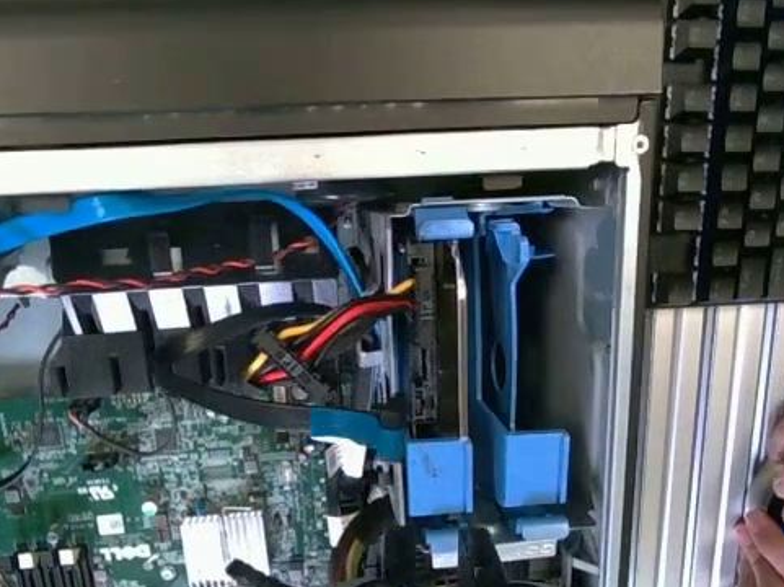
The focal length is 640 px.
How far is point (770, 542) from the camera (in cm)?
39.4
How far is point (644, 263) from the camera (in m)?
0.19
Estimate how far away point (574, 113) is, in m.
0.17
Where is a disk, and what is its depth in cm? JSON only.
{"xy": [427, 348], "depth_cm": 20.2}
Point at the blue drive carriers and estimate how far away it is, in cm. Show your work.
Pixel: (527, 457)
Edges: (495, 218), (528, 507)
Size in the image = √((528 − 495)² + (507 − 218)²) = 291 px
Physical size ≈ 9.9 cm
Distance from the camera = focal length × physical size / size in the image = 640 × 9.9 / 291 = 21.8 cm
